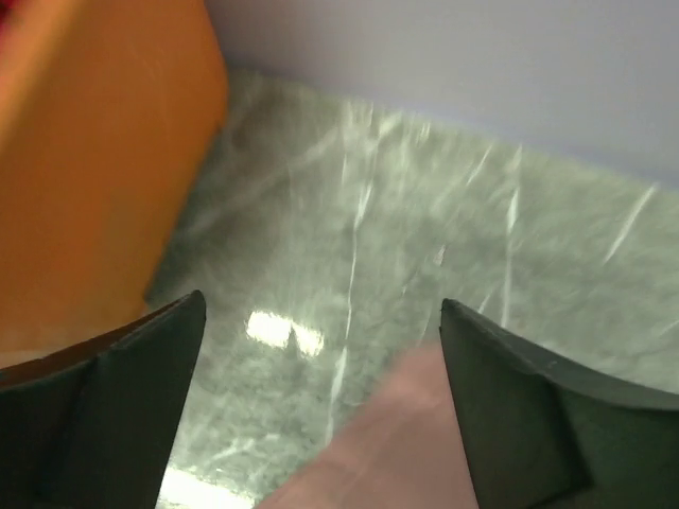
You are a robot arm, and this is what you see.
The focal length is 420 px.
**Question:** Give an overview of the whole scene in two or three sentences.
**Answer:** Two dark gripper fingers reach in from the bottom corners over a green, marble-patterned surface with pale streaks and bright reflections. A blurry pinkish-brown item lies at the bottom, partly behind the right finger. An orange upright side stands at the left, and a smooth greyish-lavender surface runs along the top.

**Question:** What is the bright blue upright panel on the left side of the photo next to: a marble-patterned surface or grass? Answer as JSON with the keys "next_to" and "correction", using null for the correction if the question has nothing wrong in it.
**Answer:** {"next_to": "a marble-patterned surface", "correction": "The upright panel on the left is orange, not bright blue."}

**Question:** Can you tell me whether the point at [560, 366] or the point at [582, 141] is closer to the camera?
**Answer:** the point at [560, 366]

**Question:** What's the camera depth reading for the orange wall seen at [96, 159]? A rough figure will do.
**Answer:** 16 centimeters

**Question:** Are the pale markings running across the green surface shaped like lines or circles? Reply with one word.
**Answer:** Lines

